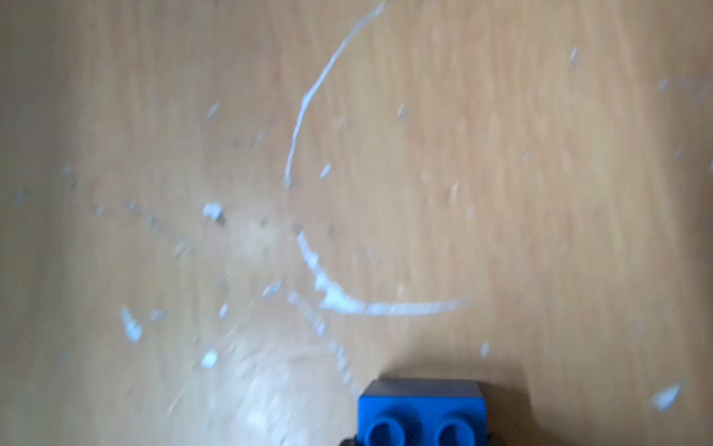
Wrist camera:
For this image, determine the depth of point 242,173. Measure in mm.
130 mm or so.
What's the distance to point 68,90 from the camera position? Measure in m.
It's 0.155 m away.
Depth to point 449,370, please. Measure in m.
Roughly 0.102 m.
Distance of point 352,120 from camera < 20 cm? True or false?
True
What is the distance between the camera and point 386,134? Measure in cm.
Depth: 11.8 cm.
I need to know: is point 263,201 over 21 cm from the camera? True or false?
False
